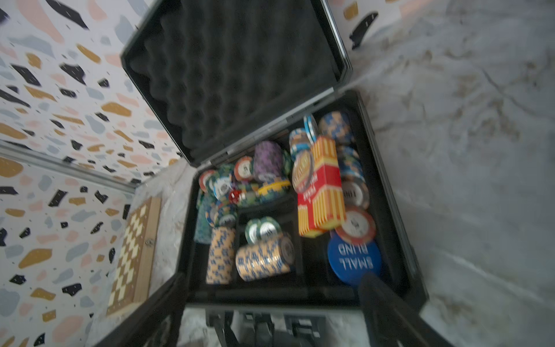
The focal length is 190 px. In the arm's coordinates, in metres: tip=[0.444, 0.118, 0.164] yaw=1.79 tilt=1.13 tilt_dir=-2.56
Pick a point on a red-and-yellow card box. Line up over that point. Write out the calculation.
Red-and-yellow card box: at (321, 208)
Going straight down, the gripper lands at: (347, 291)
Error right in the picture ≈ -0.007 m
Error up in the picture ≈ 0.065 m
Picture right, in the arm's axes = (cos(yaw), sin(yaw)) = (cos(1.79), sin(1.79)) = (-0.217, 0.976)
Picture up, in the arm's axes = (-sin(yaw), cos(yaw)) = (-0.976, -0.217)
Move = error right * picture right + error up * picture up = -0.007 * (-0.217, 0.976) + 0.065 * (-0.976, -0.217) = (-0.062, -0.021) m
Goal = tip + move = (0.444, 0.118) + (-0.062, -0.021) = (0.382, 0.097) m
Length of the move = sqrt((-0.062)^2 + (-0.021)^2) = 0.065 m
Lined up before the move (within 0.02 m)? 0.065 >= 0.02, so no
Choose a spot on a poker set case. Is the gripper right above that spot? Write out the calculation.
Poker set case: at (232, 68)
Going straight down, the gripper lands at: (347, 291)
Error right in the picture ≈ -0.090 m
Error up in the picture ≈ 0.268 m
Picture right, in the arm's axes = (cos(yaw), sin(yaw)) = (cos(1.79), sin(1.79)) = (-0.217, 0.976)
Picture up, in the arm's axes = (-sin(yaw), cos(yaw)) = (-0.976, -0.217)
Move = error right * picture right + error up * picture up = -0.090 * (-0.217, 0.976) + 0.268 * (-0.976, -0.217) = (-0.242, -0.146) m
Goal = tip + move = (0.444, 0.118) + (-0.242, -0.146) = (0.202, -0.028) m
Length of the move = sqrt((-0.242)^2 + (-0.146)^2) = 0.283 m
Lined up (within 0.02 m)? 0.283 >= 0.02, so no
